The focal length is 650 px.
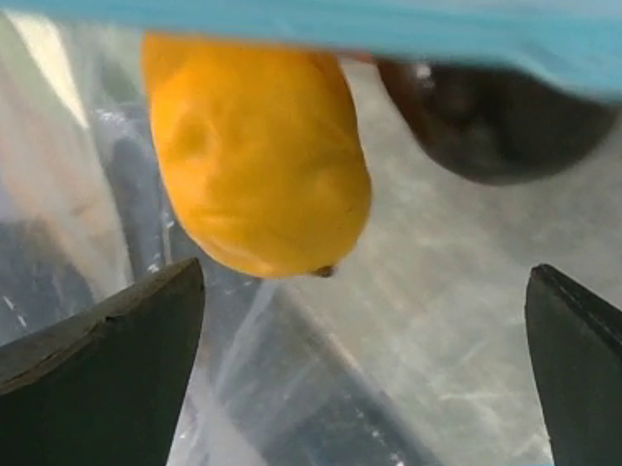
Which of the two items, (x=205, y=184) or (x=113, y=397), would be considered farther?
(x=205, y=184)

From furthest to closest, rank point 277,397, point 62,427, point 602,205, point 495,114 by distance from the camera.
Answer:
1. point 277,397
2. point 602,205
3. point 495,114
4. point 62,427

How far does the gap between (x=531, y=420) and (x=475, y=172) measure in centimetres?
13.6

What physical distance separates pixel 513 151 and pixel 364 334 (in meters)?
0.188

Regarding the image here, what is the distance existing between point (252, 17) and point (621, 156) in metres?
0.120

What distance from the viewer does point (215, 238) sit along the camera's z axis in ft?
0.524

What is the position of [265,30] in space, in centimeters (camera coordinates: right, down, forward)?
(-1.1, -5.1, 16.1)

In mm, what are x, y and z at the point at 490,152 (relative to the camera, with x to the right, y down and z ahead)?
(45, -20, 159)

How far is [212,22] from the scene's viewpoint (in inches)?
6.35

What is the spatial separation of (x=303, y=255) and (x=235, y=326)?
0.266m

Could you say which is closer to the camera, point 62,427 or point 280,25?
point 62,427

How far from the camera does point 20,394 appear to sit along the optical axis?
0.082 metres

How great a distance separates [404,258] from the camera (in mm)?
290

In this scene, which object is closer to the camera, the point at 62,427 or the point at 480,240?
the point at 62,427

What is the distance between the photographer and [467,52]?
0.510ft

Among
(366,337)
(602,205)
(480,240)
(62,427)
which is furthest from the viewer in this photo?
(366,337)

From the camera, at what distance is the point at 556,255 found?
22.4cm

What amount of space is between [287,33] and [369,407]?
23.5cm

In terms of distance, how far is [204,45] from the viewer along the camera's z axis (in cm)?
16.3

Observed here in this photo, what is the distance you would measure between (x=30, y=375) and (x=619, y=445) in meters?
0.078

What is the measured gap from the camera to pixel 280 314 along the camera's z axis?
0.386 meters

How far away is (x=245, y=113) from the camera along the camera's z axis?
15.6cm

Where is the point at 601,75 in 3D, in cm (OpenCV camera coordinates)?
(7.6, -4.1, 16.0)
